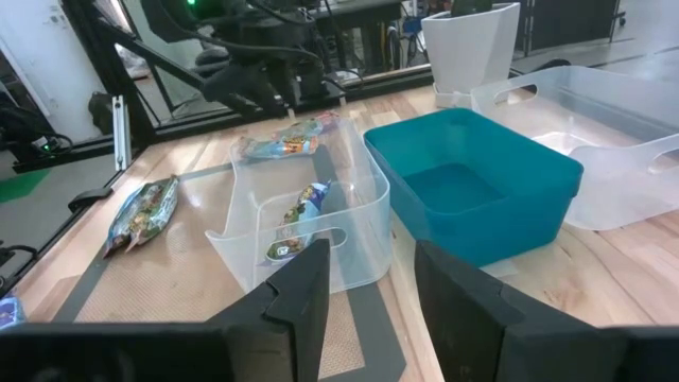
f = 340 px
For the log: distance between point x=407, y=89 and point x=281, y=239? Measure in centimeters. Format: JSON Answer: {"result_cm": 59.7}
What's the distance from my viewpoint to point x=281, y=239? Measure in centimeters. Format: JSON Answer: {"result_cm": 23.8}
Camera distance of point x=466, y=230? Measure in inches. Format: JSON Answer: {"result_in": 9.7}
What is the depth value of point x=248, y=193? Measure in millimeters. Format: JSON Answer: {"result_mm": 409}
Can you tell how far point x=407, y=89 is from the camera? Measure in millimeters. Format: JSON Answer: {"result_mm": 744}
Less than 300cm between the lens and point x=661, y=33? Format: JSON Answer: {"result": false}
